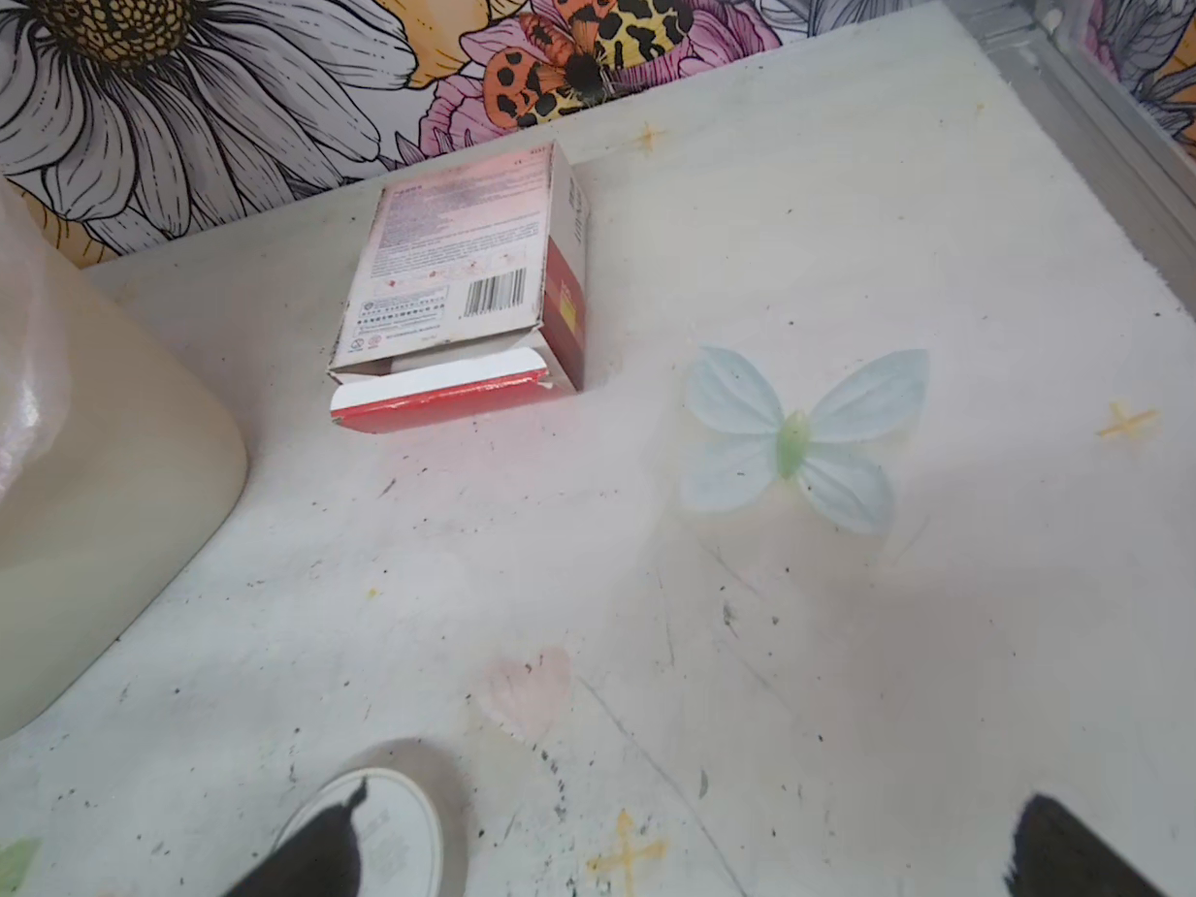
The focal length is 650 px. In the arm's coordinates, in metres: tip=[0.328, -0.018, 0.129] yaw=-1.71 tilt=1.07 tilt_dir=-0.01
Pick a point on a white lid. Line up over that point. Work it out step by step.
White lid: pixel (397, 871)
Going straight down, the gripper lands at: (774, 883)
Gap right in the picture ≈ -0.118 m
Gap up in the picture ≈ 0.002 m
Picture right, in the arm's axes = (cos(yaw), sin(yaw)) = (cos(-1.71), sin(-1.71)) = (-0.139, -0.990)
Picture up, in the arm's axes = (-sin(yaw), cos(yaw)) = (0.990, -0.139)
Move = gap right × picture right + gap up × picture up = -0.118 × (-0.139, -0.990) + 0.002 × (0.990, -0.139) = (0.018, 0.117) m
Target = tip + move = (0.328, -0.018) + (0.018, 0.117) = (0.346, 0.099) m
Length of the move = √(0.018² + 0.117²) = 0.118 m
Lined up before moving (within 0.02 m)? 0.118 ≥ 0.02, so no
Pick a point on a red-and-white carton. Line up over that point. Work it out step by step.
Red-and-white carton: pixel (463, 286)
Going straight down, the gripper lands at: (774, 883)
Gap right in the picture ≈ -0.127 m
Gap up in the picture ≈ 0.221 m
Picture right, in the arm's axes = (cos(yaw), sin(yaw)) = (cos(-1.71), sin(-1.71)) = (-0.139, -0.990)
Picture up, in the arm's axes = (-sin(yaw), cos(yaw)) = (0.990, -0.139)
Move = gap right × picture right + gap up × picture up = -0.127 × (-0.139, -0.990) + 0.221 × (0.990, -0.139) = (0.236, 0.095) m
Target = tip + move = (0.328, -0.018) + (0.236, 0.095) = (0.564, 0.077) m
Length of the move = √(0.236² + 0.095²) = 0.254 m
Lined up before moving (within 0.02 m)? 0.254 ≥ 0.02, so no
